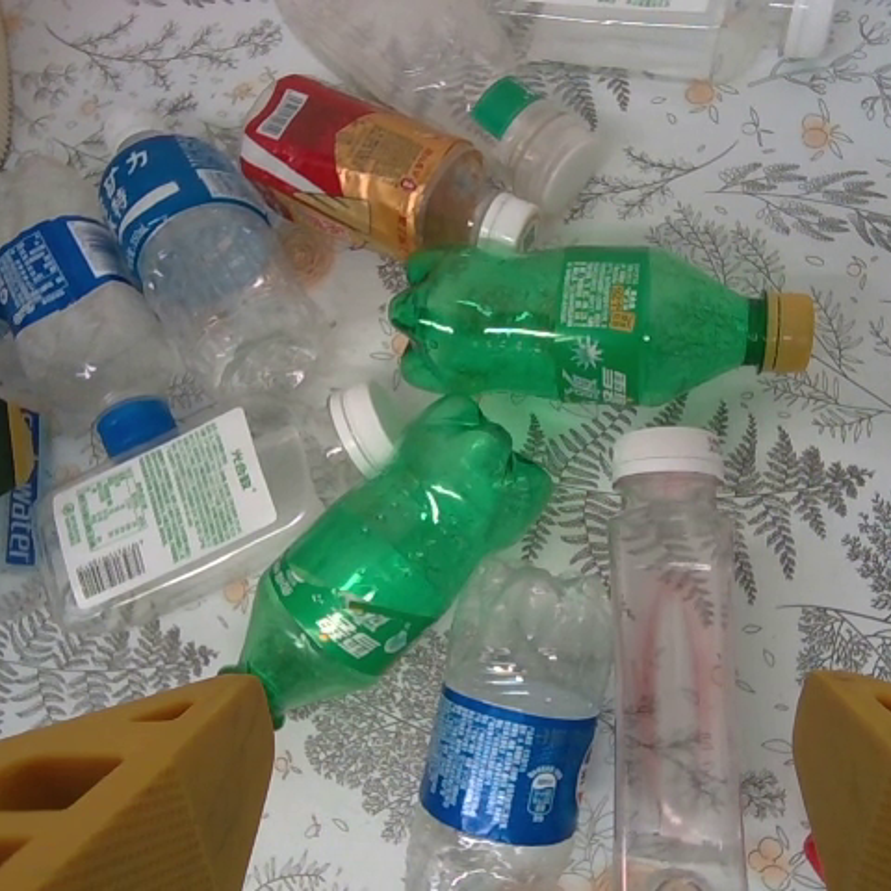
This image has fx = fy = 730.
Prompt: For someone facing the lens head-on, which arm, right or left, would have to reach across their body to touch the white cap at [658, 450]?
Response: Right.

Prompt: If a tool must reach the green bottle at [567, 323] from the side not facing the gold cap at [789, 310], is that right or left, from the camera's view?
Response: Left.

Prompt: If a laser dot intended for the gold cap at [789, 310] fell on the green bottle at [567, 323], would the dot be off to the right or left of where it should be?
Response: Left.

